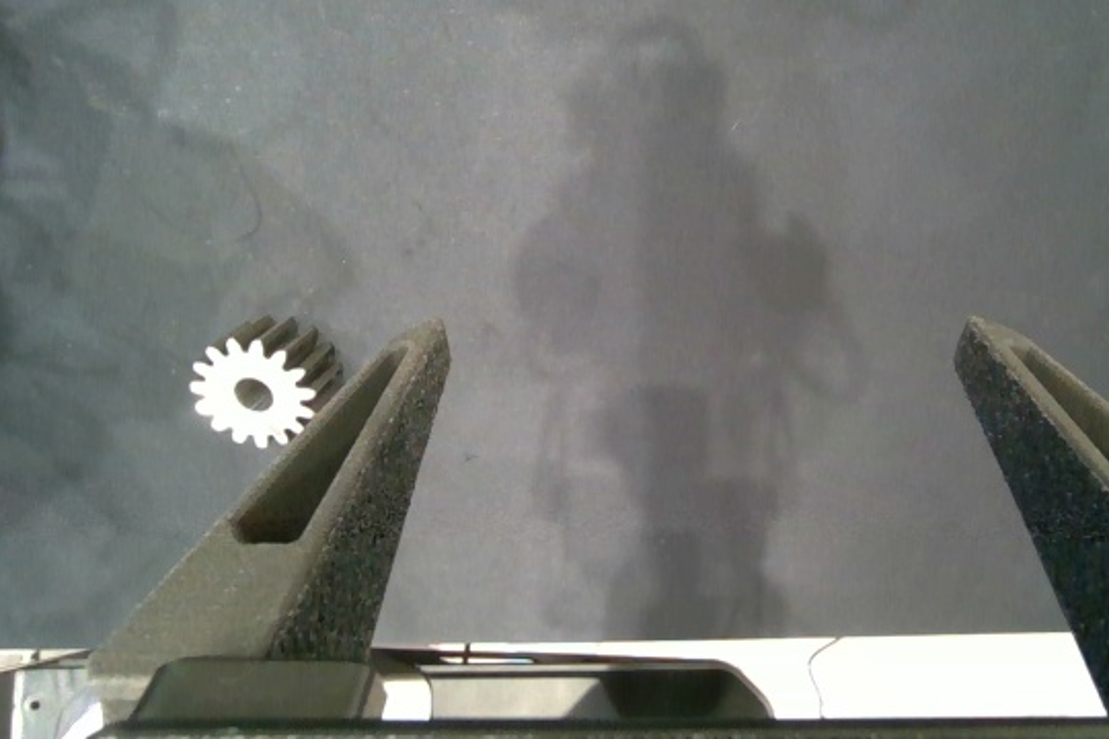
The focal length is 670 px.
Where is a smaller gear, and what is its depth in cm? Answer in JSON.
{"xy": [270, 372], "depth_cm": 27.0}
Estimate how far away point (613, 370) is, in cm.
30.7
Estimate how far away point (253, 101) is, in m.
0.258
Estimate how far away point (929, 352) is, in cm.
30.8
